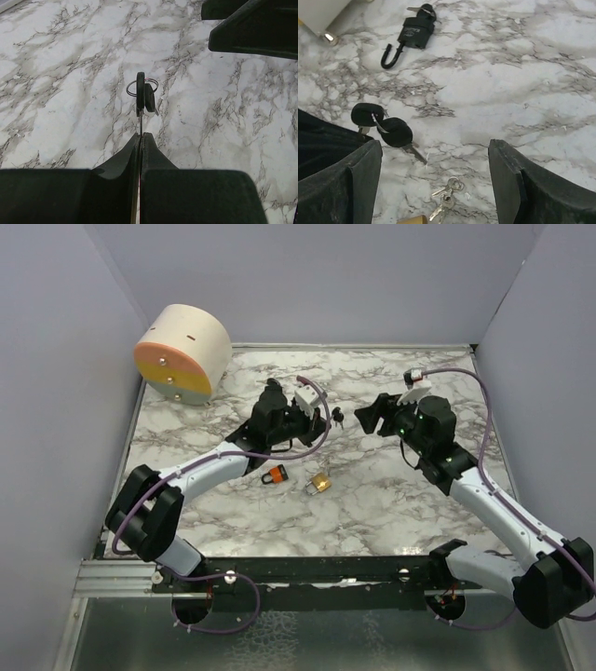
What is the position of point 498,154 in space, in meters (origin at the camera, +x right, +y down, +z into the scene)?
(0.022, 0.019, 0.122)

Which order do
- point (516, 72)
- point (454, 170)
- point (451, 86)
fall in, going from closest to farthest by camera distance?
point (454, 170), point (516, 72), point (451, 86)

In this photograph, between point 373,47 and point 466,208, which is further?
point 373,47

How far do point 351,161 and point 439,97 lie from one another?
1.109ft

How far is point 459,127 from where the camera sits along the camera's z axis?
1.342ft

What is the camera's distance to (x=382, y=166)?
0.43 meters

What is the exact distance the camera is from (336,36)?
1.919ft

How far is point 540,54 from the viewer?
0.41m

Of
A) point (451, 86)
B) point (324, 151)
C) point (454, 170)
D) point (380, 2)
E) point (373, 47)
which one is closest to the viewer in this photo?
point (324, 151)

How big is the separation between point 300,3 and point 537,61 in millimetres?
402

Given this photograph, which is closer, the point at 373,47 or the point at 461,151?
the point at 461,151

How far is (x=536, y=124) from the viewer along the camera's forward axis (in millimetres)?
370

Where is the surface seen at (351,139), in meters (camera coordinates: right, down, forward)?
(-0.075, 0.022, 0.220)

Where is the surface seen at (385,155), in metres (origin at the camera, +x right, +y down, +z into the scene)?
(-0.096, 0.068, 0.437)

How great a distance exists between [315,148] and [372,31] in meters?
0.42

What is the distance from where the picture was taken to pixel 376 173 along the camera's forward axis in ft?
0.45

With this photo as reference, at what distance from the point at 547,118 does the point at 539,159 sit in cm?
5.6

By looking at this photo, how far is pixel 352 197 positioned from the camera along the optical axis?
0.10 metres

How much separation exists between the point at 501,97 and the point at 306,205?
356 mm

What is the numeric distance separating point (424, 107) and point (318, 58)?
0.30m

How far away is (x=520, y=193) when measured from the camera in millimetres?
88

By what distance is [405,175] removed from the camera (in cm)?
41.0

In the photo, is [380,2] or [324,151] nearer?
[324,151]
